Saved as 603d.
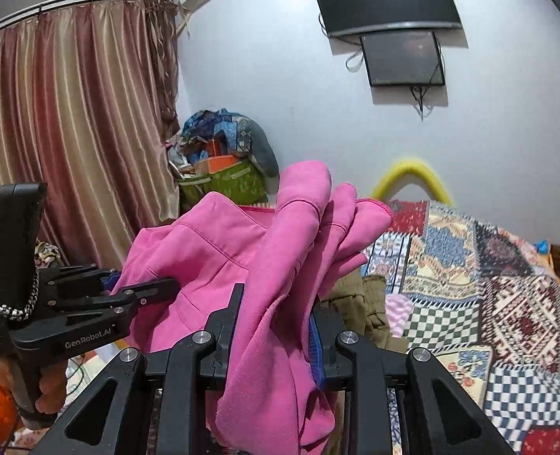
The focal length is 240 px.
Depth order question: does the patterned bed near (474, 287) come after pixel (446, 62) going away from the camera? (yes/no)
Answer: No
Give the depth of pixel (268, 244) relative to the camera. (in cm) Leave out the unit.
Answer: 10.5
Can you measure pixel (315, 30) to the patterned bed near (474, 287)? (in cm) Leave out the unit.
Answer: 144.4
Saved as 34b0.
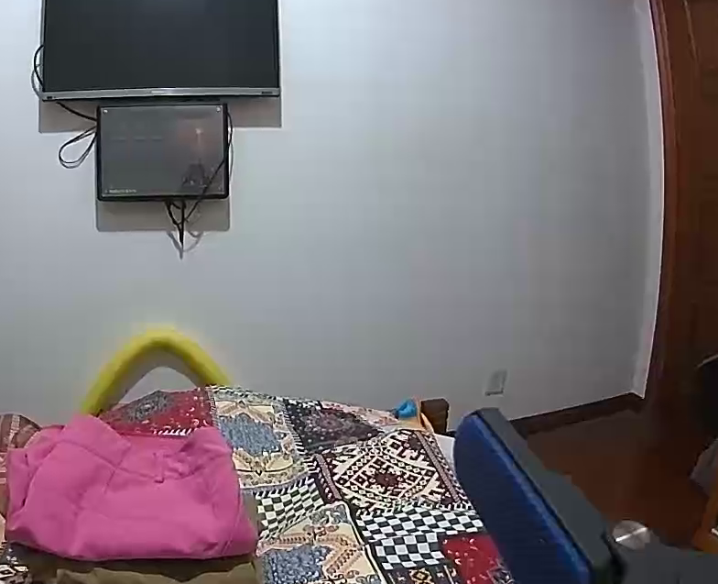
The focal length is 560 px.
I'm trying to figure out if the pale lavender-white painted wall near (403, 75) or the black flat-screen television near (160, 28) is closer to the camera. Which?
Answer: black flat-screen television
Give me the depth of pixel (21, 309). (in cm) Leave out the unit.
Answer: 154.3
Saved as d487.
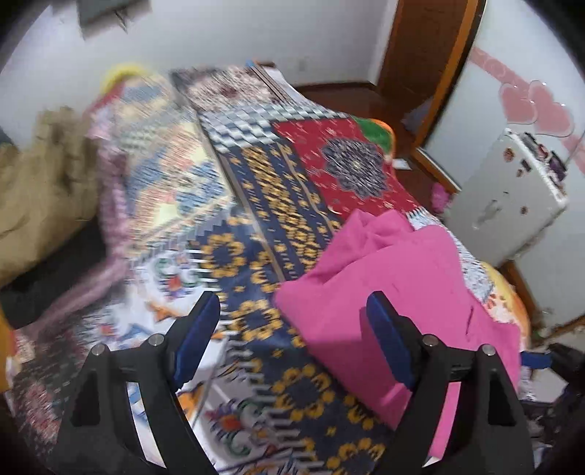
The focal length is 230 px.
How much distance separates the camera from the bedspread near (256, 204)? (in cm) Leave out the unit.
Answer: 21.4
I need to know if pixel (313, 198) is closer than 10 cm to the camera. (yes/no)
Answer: No
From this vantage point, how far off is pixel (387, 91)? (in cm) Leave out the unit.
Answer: 169.2
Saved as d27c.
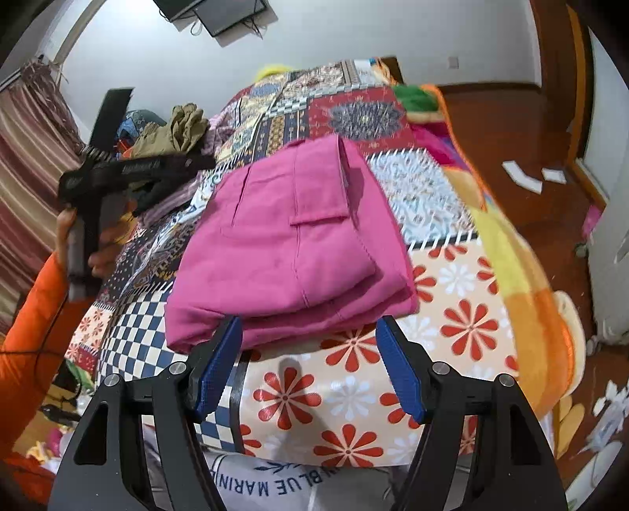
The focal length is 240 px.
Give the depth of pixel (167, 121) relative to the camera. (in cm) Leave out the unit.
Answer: 146.3
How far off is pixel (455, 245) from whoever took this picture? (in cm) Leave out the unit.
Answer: 16.5
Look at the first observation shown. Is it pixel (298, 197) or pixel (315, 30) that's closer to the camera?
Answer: pixel (298, 197)
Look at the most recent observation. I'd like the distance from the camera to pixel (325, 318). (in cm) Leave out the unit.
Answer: 13.9
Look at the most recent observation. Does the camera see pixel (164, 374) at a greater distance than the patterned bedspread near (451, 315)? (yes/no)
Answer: No
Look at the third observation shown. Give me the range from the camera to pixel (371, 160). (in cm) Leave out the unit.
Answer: 32.1
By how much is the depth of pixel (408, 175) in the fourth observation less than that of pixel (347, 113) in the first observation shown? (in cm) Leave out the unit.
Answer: 99.3
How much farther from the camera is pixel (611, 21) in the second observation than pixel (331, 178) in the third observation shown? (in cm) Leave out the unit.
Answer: 186.5
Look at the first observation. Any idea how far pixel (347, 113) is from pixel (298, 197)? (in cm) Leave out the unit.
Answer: 134.5
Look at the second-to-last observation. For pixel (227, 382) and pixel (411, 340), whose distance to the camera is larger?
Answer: pixel (227, 382)
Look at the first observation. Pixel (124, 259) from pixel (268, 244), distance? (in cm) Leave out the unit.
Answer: 161.8
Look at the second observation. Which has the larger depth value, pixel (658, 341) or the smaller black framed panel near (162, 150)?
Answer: pixel (658, 341)
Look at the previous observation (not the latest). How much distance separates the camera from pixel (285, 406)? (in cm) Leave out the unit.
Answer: 12.2
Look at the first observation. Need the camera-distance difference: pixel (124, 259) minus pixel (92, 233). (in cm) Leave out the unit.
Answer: 18.5
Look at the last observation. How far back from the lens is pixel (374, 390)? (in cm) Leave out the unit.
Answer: 11.7
